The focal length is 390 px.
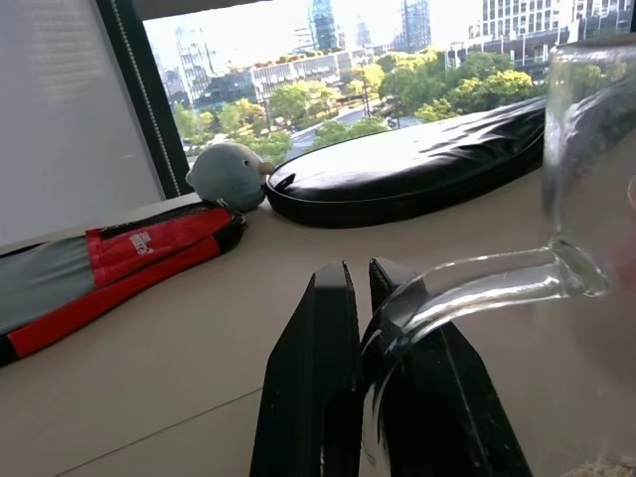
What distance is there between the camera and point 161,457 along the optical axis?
5.53 inches

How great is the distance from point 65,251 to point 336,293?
31.3 cm

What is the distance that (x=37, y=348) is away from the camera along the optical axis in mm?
217

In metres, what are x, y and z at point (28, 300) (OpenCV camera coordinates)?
(-0.182, 0.037, 0.243)

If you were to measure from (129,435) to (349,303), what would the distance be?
0.425 ft

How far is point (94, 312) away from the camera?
24.0cm

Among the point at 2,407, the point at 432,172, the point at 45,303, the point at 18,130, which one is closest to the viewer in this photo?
the point at 2,407

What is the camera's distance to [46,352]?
218 mm

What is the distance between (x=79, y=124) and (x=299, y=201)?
0.453m

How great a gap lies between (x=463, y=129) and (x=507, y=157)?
0.261 ft

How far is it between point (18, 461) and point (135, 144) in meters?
0.564

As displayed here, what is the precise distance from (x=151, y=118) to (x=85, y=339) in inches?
19.15

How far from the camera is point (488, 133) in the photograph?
1.178ft

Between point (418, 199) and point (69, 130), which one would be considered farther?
point (69, 130)

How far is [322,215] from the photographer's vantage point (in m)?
0.311

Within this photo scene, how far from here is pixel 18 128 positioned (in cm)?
54.7

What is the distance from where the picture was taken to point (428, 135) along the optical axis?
0.414 metres

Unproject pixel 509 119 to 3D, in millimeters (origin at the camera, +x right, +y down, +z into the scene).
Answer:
(179, -117, 374)

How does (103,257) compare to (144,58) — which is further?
(144,58)

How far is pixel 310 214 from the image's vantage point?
31.8 centimetres

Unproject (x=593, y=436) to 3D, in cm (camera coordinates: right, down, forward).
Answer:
(8.2, 5.9, 11.8)

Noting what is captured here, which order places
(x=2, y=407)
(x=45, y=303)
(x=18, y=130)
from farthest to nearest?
(x=18, y=130)
(x=45, y=303)
(x=2, y=407)

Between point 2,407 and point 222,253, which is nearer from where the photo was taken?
point 2,407
